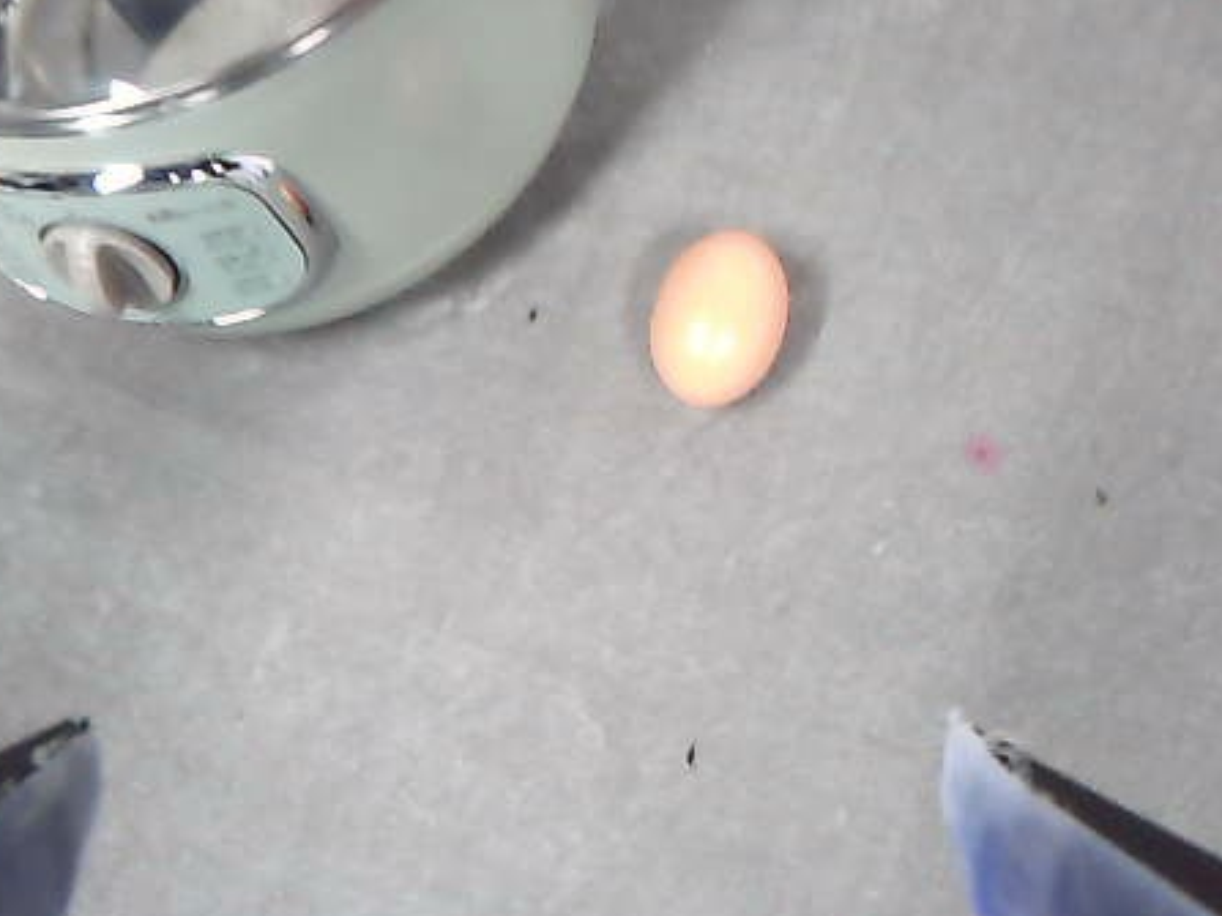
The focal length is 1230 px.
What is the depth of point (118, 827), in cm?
40.5
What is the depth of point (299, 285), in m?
0.385
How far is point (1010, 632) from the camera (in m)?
0.372
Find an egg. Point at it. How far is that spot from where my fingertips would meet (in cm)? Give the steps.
Where the fingertips would meet: pixel (548, 753), depth ≈ 13.4 cm
Egg: pixel (720, 318), depth ≈ 38.4 cm
Ahead = object depth - fingertip depth = 38.4 - 13.4 = 25.0 cm
Right of the fingertips ≈ 5.3 cm
Down from the fingertips ≈ -8.8 cm
Straight-line distance = √(ahead² + right² + down²) = √(25.0² + 5.3² + (-8.8)²) = 27.0 cm
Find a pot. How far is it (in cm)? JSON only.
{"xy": [203, 110], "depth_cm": 32.7}
